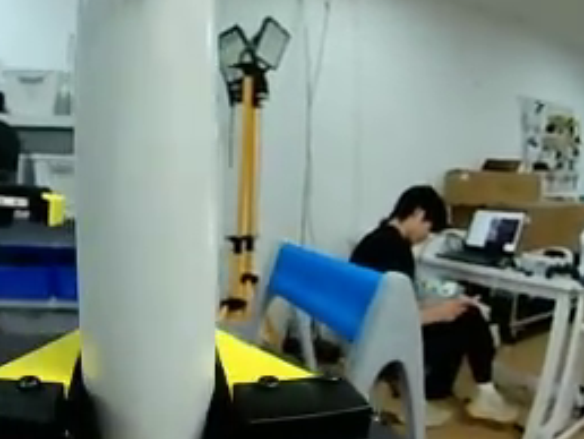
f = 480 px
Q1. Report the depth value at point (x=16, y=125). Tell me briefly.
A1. The distance between the lens and point (x=16, y=125) is 1.8 m.

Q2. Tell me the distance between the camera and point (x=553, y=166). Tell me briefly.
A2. Point (x=553, y=166) appears at a camera distance of 4.4 m.

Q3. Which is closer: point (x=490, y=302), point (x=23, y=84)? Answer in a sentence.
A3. Point (x=490, y=302) and point (x=23, y=84) differ in depth, and the closer of them is point (x=23, y=84).

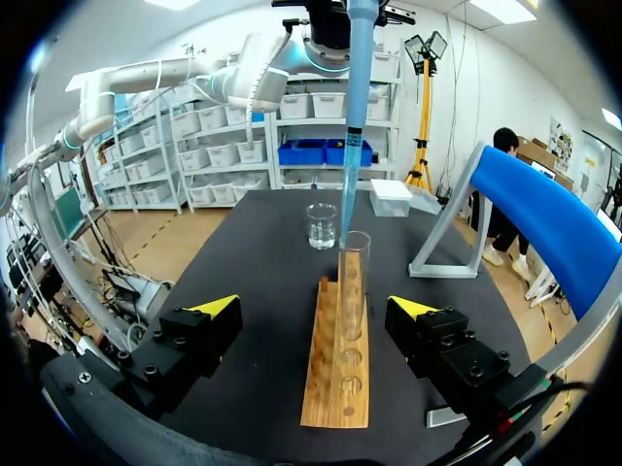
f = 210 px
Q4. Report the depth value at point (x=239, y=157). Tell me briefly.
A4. The distance between the lens and point (x=239, y=157) is 2.0 m.

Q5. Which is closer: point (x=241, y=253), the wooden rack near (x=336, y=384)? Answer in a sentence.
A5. Point (x=241, y=253) and the wooden rack near (x=336, y=384) differ in depth, and the closer of them is the wooden rack near (x=336, y=384).

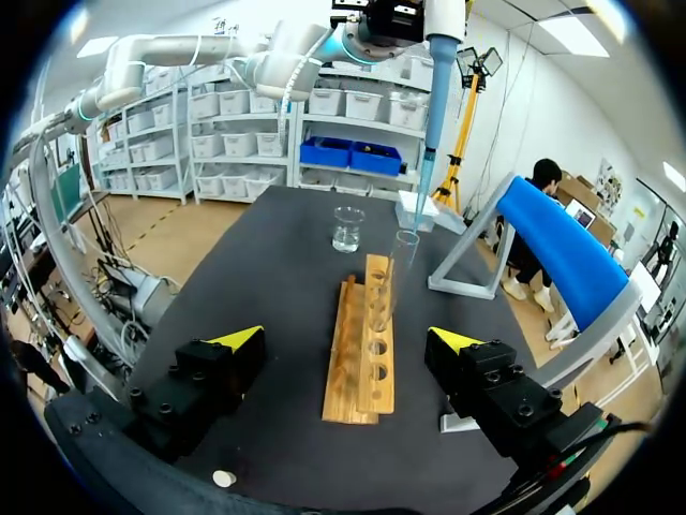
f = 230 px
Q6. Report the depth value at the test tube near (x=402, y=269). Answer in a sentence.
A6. The distance between the lens and the test tube near (x=402, y=269) is 0.2 m.

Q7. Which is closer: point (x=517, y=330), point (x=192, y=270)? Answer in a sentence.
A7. Point (x=517, y=330) and point (x=192, y=270) differ in depth, and the closer of them is point (x=517, y=330).

